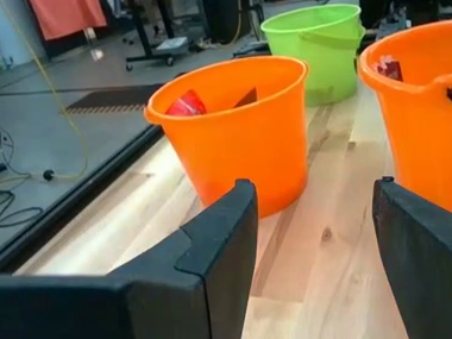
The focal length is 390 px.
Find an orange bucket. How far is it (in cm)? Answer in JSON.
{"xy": [243, 142], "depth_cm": 31.1}
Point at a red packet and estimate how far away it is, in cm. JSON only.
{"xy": [187, 106], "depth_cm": 38.1}
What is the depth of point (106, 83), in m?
4.053
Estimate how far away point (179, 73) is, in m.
3.912
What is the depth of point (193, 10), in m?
5.242
